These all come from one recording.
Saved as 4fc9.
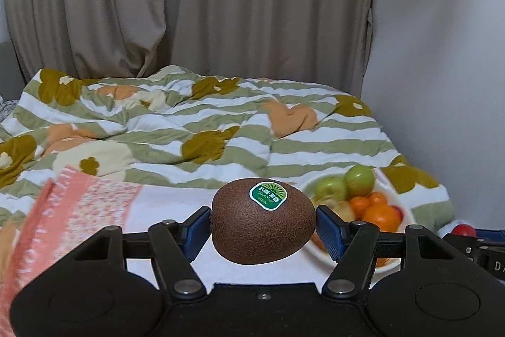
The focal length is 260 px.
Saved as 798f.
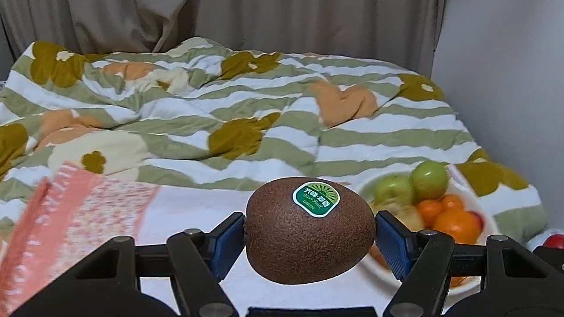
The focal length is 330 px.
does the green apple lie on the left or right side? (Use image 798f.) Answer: right
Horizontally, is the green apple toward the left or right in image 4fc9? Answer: right
